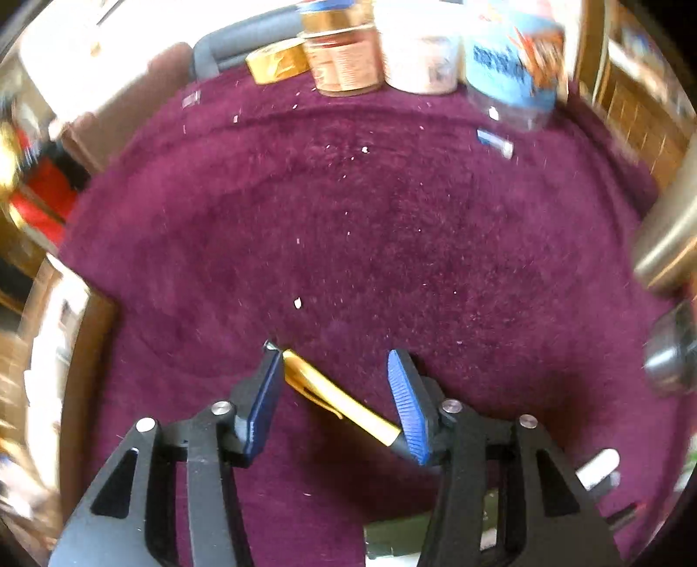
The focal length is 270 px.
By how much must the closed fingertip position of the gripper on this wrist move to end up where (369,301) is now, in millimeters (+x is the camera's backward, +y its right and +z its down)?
(-17, 17, -29)

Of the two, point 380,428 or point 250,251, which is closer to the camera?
point 380,428

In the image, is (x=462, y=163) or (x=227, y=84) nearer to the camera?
(x=462, y=163)

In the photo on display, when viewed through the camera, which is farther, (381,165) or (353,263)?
(381,165)

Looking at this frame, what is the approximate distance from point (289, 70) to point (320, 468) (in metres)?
0.466

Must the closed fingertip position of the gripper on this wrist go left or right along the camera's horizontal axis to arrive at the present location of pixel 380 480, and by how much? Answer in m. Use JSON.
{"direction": "right", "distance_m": 0.021}

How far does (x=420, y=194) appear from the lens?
0.169 m

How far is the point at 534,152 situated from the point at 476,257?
13.6 centimetres

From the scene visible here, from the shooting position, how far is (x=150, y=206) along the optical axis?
9.55 inches

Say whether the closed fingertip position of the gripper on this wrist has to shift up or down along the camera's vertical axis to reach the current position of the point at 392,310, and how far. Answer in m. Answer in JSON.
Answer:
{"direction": "up", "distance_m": 0.024}

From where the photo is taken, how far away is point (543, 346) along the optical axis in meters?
0.112

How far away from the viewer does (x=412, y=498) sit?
9.7cm

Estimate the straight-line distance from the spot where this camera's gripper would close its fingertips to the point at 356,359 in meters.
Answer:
0.011

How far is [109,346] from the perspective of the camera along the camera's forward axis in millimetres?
174

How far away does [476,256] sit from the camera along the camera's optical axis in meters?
0.143

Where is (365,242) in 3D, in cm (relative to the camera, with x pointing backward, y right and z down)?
(-16.2, 1.8, -2.7)

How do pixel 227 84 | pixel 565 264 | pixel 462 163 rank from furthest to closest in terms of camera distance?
pixel 227 84 → pixel 462 163 → pixel 565 264

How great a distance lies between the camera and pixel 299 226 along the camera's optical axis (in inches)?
7.00

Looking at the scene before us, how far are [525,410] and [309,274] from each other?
145mm

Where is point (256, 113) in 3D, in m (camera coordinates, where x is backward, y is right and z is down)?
(-0.272, -0.097, -0.213)

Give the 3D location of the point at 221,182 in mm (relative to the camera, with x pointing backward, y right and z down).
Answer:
(-222, -106, -97)

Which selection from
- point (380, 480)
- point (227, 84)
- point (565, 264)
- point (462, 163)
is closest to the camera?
point (380, 480)

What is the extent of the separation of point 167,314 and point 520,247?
0.248 m

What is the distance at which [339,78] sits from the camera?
0.228 m

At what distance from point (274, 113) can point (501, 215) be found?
0.862 feet

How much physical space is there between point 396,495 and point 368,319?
9.4 cm

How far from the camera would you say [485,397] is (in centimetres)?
11.1
